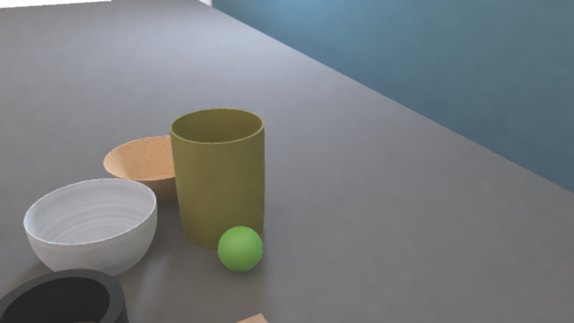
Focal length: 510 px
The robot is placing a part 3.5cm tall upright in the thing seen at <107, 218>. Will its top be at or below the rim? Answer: yes
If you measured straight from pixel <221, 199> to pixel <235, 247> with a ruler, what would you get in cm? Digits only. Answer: 5.2
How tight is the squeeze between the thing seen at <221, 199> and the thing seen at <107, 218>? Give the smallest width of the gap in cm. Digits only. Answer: 2.3
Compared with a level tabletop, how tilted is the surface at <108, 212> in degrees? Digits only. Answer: 66
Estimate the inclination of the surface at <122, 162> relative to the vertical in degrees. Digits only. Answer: 35
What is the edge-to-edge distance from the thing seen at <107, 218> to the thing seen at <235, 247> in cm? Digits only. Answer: 6.7
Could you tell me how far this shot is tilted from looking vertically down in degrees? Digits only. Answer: 64
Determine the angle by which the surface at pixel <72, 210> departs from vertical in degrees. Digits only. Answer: 15
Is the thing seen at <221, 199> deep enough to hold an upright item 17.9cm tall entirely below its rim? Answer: no
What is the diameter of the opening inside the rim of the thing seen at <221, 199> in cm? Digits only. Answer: 9.0
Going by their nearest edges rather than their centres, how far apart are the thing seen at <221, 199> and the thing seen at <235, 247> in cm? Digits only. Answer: 0.9
